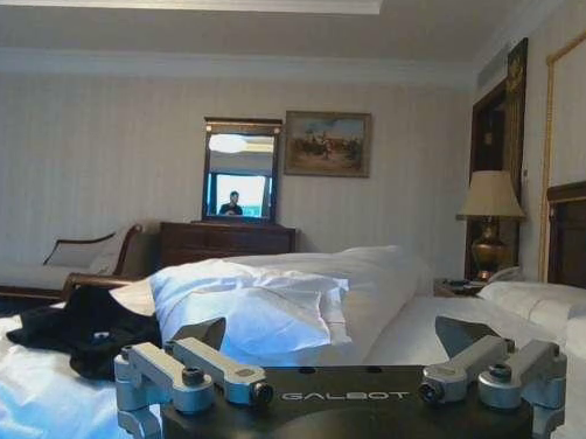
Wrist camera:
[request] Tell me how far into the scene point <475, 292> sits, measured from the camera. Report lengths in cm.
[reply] 249.1 centimetres
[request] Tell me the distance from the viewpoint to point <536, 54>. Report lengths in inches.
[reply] 113.7 inches
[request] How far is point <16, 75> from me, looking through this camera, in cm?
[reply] 451.5 centimetres
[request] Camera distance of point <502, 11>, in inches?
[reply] 124.8 inches
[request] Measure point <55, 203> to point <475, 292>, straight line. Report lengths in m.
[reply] 3.874 metres
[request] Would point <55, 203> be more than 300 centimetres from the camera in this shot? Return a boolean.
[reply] true
